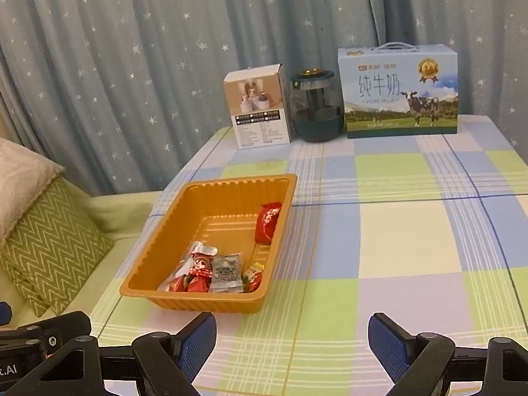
I'm about to grab the dark jar. How wide is it? In centimeters, please.
=> Approx. 11.4 cm
dist the milk carton @ (399, 90) to the checked table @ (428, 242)? In centimeters, please.
=> Approx. 39.6 cm
Please report the distance between the lens and the checked table. In centimeters, please.
=> Approx. 47.7 cm
Which of these is closer to the viewer: the orange tray or the white box?
=> The orange tray
Depth estimate for the milk carton, please. In centimeters, please.
=> Approx. 68.1 cm
the depth at the dark jar? In centimeters, please.
=> Approx. 73.4 cm
